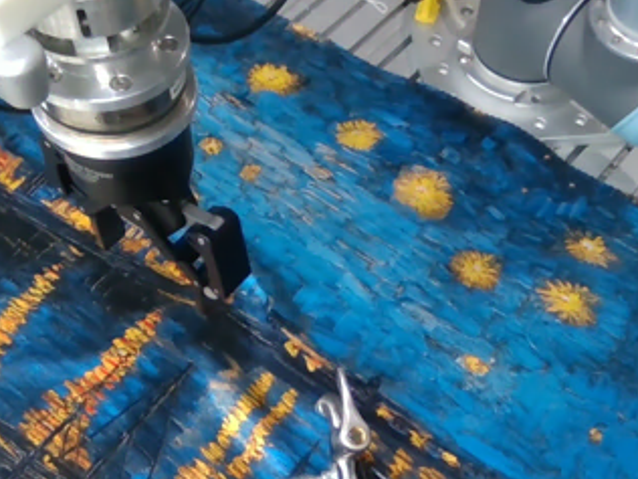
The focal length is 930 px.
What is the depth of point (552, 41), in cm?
90.7
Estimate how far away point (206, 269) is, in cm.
56.4
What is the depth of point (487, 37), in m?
0.97
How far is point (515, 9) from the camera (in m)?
0.92
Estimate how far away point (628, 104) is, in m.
0.87
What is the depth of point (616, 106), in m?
0.88
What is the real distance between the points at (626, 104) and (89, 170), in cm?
56.4
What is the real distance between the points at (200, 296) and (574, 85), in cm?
49.8
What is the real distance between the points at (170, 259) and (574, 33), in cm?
51.9
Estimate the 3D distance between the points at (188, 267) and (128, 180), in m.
0.08
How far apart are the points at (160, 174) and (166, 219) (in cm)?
3.8
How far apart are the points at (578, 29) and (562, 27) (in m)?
0.02
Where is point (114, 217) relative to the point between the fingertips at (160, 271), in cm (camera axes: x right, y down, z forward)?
-3.1, -3.7, -0.4
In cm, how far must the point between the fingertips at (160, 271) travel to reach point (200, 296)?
5.7
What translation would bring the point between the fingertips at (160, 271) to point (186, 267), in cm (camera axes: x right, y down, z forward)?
2.9, 0.3, -6.5
